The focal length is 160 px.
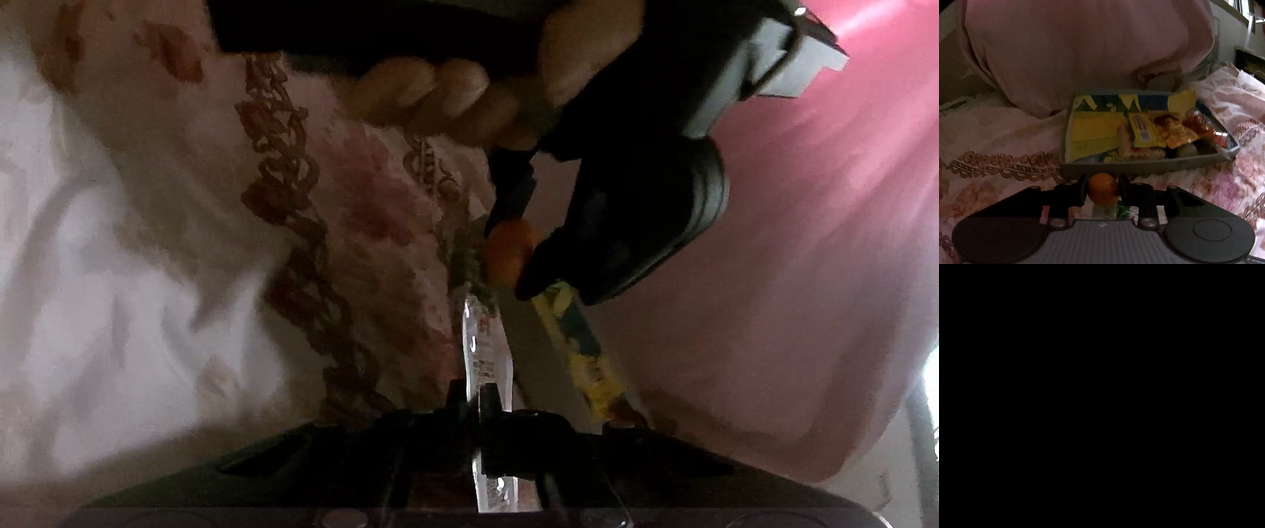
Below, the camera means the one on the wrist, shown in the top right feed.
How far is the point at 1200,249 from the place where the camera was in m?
0.034

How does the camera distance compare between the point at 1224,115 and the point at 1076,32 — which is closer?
the point at 1224,115

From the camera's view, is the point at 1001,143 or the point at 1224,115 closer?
the point at 1001,143

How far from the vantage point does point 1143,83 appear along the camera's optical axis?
56.8 centimetres

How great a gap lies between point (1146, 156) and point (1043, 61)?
41.3 centimetres

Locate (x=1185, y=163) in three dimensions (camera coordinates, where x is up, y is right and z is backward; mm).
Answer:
(-50, 137, -223)

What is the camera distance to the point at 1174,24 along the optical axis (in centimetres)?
38.7

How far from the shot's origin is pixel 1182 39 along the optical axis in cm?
41.5

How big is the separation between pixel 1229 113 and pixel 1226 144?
0.179 m

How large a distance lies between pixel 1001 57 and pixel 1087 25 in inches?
10.90

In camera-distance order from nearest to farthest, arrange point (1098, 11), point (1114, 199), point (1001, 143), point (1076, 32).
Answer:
point (1114, 199), point (1001, 143), point (1098, 11), point (1076, 32)

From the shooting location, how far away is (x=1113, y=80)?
0.541 meters

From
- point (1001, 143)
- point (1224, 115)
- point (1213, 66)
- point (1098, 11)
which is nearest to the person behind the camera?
point (1001, 143)

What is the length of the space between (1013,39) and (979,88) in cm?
29.2

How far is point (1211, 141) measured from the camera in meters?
0.219

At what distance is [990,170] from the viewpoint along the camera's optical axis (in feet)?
0.693

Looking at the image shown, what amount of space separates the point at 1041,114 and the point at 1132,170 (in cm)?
25.1

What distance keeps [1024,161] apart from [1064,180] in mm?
79

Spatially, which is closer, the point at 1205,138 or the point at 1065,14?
the point at 1205,138

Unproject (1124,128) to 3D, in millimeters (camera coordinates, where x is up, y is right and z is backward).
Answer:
(7, 42, -292)

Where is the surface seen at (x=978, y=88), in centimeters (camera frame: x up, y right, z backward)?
(19.3, -52.2, -48.2)

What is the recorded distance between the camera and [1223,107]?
13.79 inches

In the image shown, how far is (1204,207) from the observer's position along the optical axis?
6.2 cm
